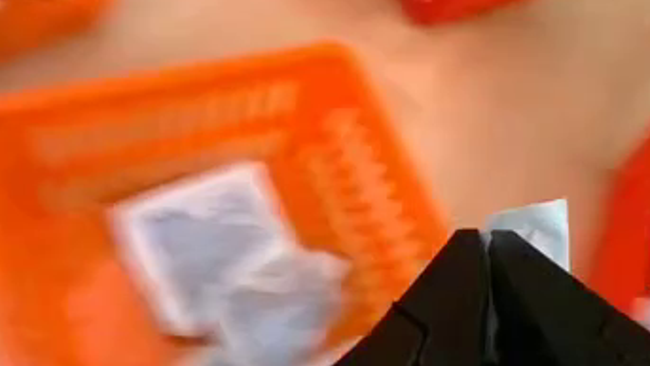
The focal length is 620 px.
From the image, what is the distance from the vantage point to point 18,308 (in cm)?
15.3

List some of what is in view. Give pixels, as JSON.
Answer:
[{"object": "single silvery-white packet", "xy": [529, 232]}]

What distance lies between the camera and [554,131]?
29.8 centimetres

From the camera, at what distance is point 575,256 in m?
0.27

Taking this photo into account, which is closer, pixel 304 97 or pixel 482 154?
pixel 304 97

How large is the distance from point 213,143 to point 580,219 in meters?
0.17

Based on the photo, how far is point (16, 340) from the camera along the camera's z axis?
143mm

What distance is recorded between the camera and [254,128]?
0.22 meters

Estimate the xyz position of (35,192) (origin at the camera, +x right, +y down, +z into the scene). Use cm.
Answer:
(-8.6, 0.2, 19.6)

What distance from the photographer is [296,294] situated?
0.21 metres

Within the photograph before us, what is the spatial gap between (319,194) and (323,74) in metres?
0.05

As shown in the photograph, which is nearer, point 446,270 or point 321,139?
point 446,270

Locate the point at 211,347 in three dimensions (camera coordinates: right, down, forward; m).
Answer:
(-0.035, 0.052, 0.203)

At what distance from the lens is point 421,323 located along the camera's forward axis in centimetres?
7.1

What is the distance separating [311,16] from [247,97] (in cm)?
9.4

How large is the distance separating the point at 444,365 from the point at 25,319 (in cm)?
12.6

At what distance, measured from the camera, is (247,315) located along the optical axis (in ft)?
0.68

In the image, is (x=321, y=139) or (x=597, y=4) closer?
(x=321, y=139)
